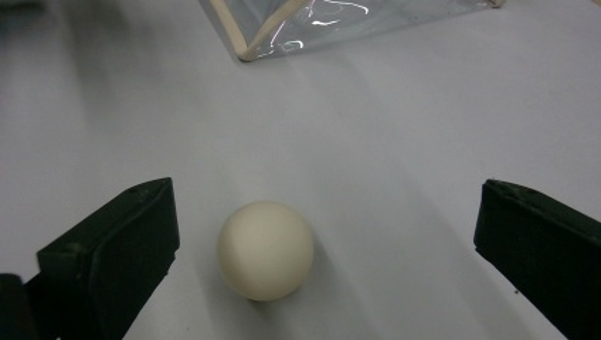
### Planning a pinch grasp on the egg: how wide is it?
3.8 centimeters

### How far back from the lens is the egg?
11.4 centimeters

